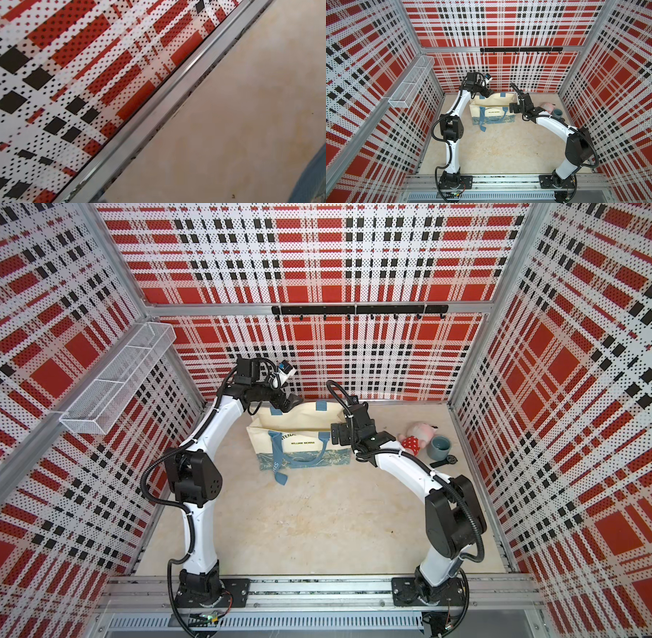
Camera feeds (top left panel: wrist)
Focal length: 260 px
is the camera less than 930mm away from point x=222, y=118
yes
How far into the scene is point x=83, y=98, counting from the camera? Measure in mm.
363mm
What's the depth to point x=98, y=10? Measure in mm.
300mm
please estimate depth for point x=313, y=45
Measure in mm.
363mm
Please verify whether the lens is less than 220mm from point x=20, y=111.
no
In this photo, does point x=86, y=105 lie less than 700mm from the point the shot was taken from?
yes
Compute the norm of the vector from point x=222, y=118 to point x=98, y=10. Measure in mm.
207mm
